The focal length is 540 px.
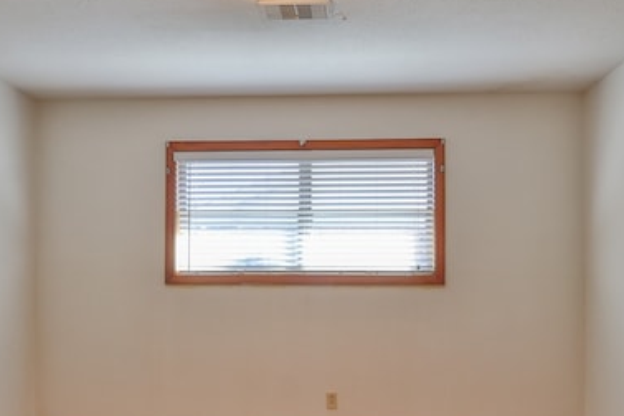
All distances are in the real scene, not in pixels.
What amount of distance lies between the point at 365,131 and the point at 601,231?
171 centimetres

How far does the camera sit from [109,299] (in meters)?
3.91

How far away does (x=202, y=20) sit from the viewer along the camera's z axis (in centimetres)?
279

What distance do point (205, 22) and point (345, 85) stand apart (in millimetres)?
1184

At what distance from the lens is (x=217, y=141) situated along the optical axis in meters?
3.99

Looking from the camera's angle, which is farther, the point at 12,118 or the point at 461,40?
the point at 12,118

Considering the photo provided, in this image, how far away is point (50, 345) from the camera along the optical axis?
391 cm

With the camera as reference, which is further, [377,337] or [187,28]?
[377,337]

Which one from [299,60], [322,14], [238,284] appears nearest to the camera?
[322,14]

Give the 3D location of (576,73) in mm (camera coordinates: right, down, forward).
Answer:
(1669, -837, 3482)

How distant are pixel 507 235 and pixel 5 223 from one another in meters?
3.42

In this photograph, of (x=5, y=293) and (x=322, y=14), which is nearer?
(x=322, y=14)

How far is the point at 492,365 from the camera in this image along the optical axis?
3.66 meters

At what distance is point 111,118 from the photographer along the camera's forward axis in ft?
13.4

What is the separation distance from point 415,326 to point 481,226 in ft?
2.74

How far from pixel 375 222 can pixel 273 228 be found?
73 centimetres

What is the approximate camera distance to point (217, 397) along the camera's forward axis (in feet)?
12.4

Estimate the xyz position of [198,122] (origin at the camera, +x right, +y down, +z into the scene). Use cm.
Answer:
(-82, -60, 403)

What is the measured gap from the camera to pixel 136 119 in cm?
407

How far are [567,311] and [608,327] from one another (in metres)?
0.36

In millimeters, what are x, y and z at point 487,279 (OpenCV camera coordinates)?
(1229, 506, 3736)

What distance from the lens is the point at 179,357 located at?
151 inches

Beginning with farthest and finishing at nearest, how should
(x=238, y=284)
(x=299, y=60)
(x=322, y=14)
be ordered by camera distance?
(x=238, y=284)
(x=299, y=60)
(x=322, y=14)
